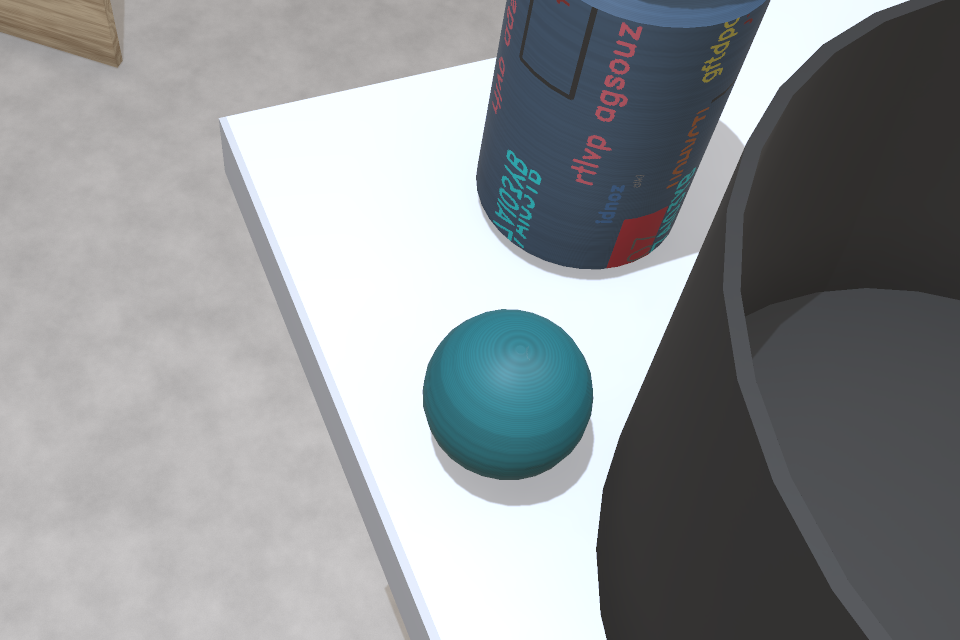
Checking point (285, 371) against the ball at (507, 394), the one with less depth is the ball at (507, 394).
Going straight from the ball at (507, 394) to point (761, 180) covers 7.4 centimetres.
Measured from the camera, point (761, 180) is 23.3 centimetres away.
